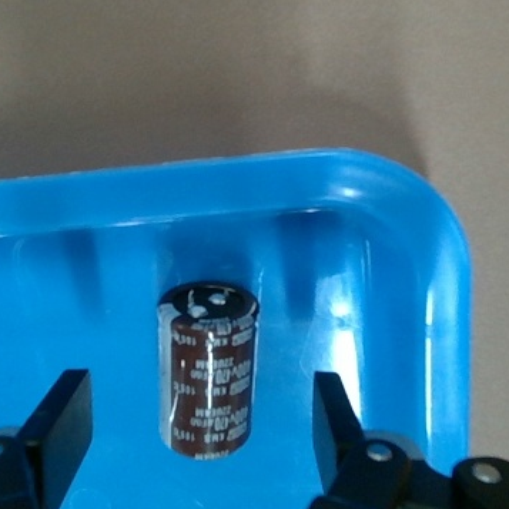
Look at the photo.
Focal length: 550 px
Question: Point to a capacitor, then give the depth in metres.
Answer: (210,368), 0.16 m

